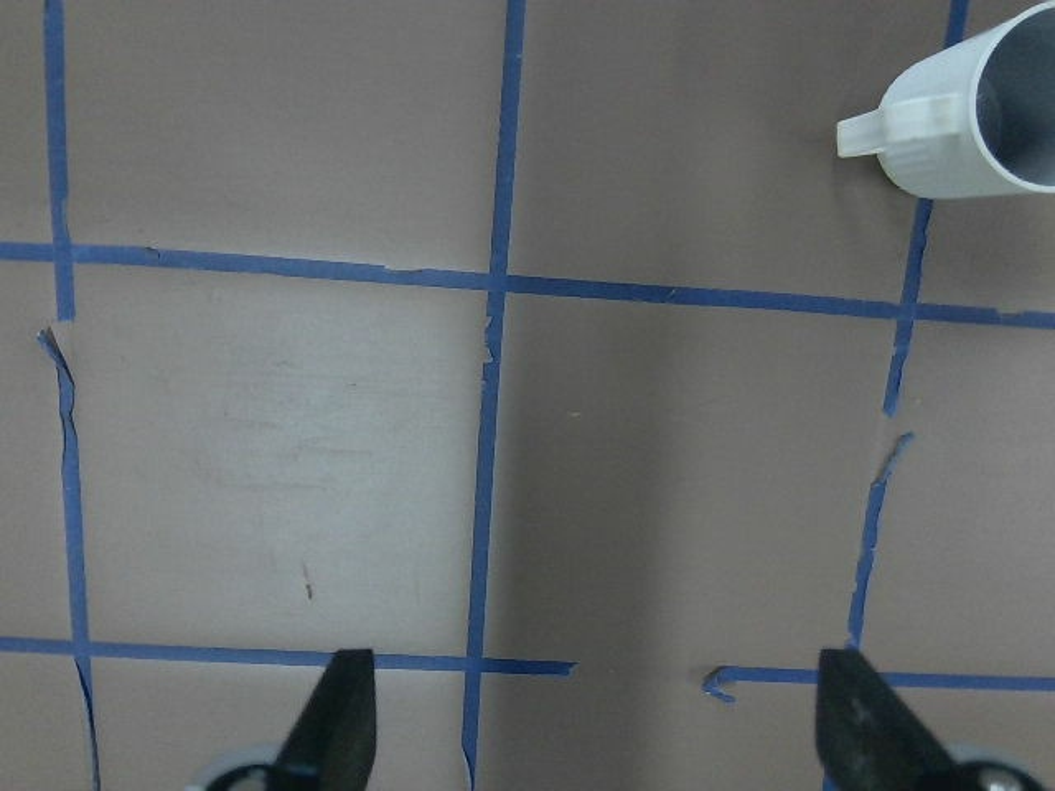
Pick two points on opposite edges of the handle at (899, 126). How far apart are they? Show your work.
Physical size ~ 1.8 cm
Edges: (894, 102), (903, 141)
Size in pixels = sqrt((903 - 894)**2 + (141 - 102)**2) = 40 px
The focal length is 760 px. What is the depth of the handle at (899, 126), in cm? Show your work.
Distance from the camera = focal length * physical size / size in pixels = 760 * 1.8 / 40 = 34.2 cm
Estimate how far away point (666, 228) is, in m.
0.434
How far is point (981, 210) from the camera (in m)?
0.440
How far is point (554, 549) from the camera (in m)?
0.470
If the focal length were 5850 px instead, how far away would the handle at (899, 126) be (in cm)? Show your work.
Distance from the camera = focal length * physical size / size in pixels = 5850 * 1.8 / 40 = 263.2 cm
